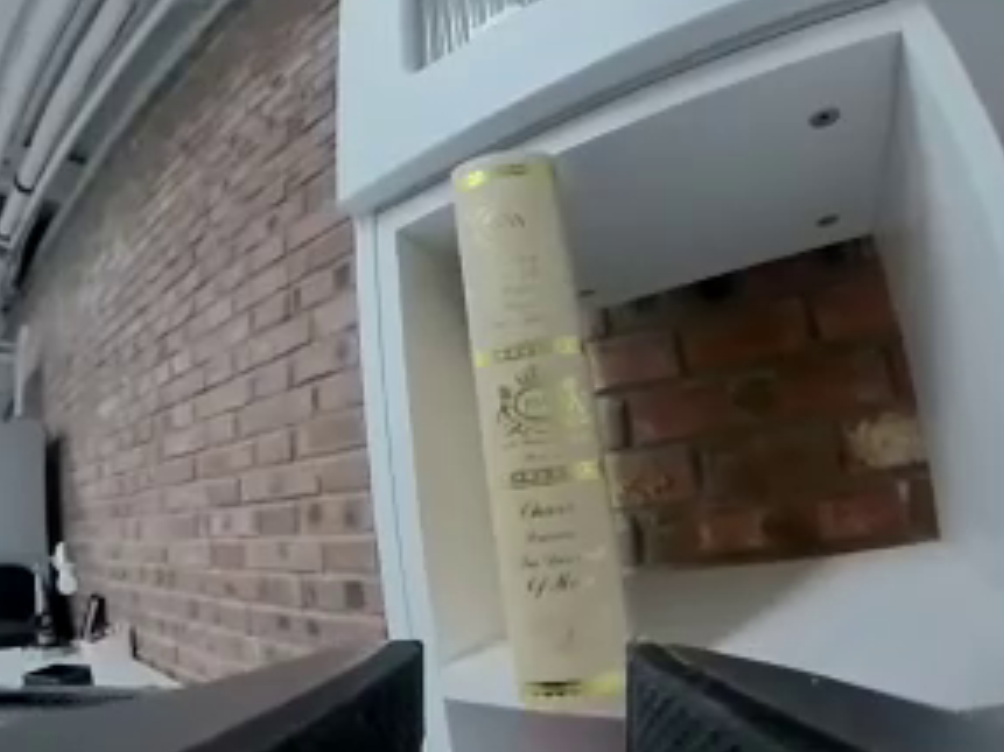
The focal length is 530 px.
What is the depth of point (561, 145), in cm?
23.3
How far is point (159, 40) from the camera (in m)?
1.378
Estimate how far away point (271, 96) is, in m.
0.999
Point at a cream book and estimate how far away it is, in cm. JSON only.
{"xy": [536, 414], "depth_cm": 19.8}
